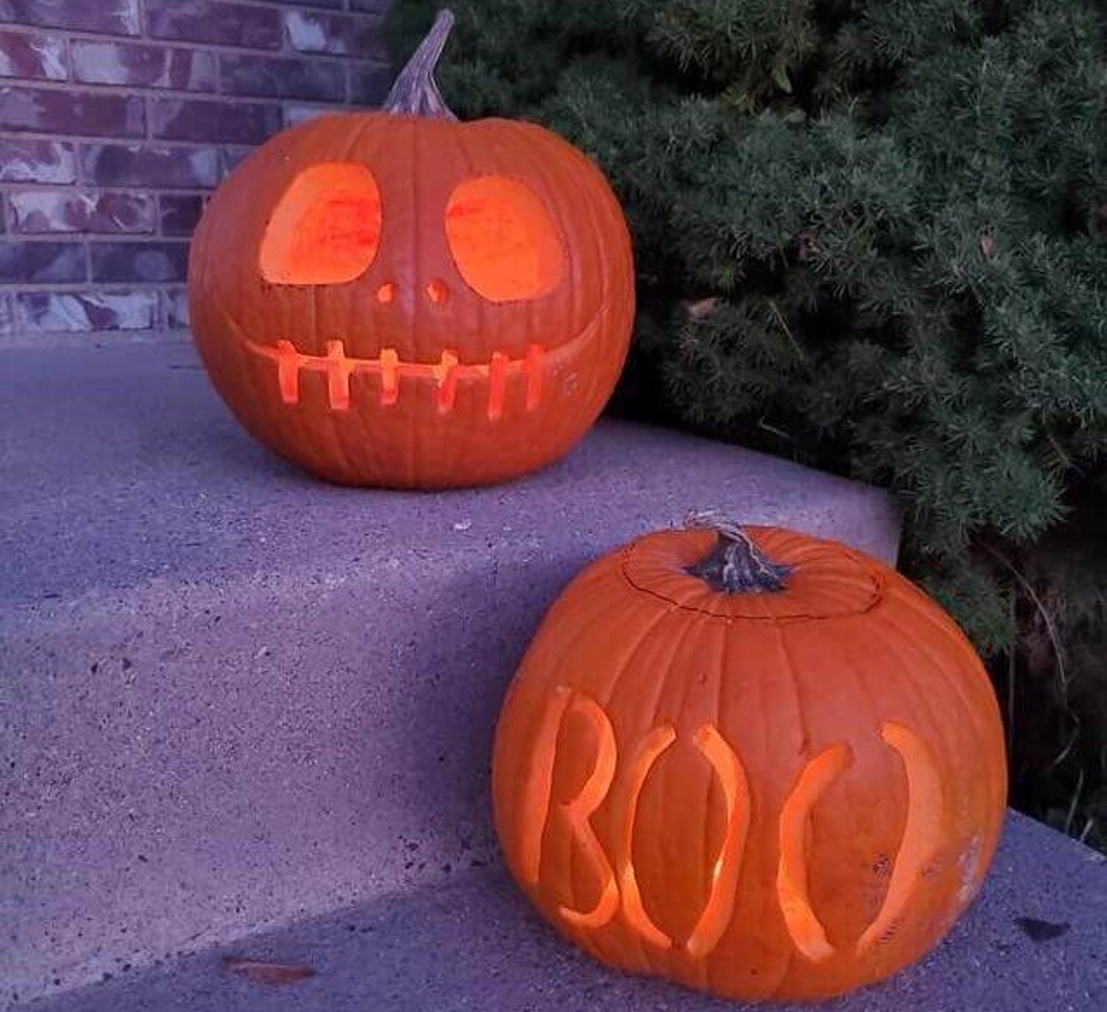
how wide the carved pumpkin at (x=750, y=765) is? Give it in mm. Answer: 283 mm.
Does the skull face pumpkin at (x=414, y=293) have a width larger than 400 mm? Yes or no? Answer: No.
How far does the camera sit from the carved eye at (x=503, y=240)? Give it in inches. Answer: 45.9 in.
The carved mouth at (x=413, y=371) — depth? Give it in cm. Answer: 114.2 cm.
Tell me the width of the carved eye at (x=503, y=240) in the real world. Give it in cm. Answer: 7.2 cm.
